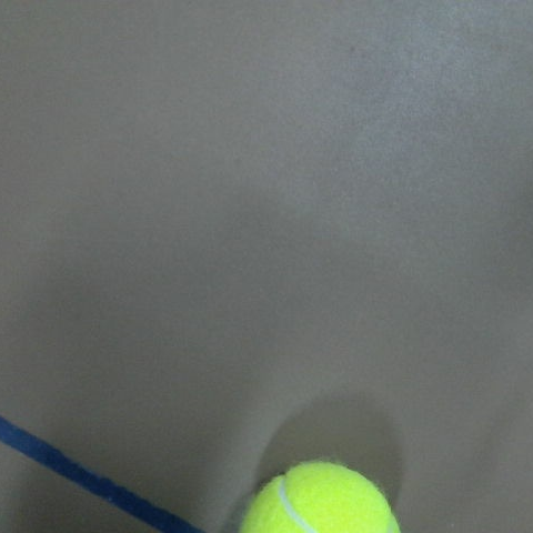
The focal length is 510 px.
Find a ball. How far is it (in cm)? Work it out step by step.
Position in the image: (319, 496)
Edge pixels: (254, 497), (384, 497)
Size in the image = 384 - 254 = 130 px
Real size ~ 5.5 cm
Distance from the camera = focal length * real size / size in the image = 510 * 5.5 / 130 = 21.6 cm
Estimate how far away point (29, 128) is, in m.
0.243
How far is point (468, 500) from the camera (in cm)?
25.4
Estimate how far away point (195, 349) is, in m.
0.247
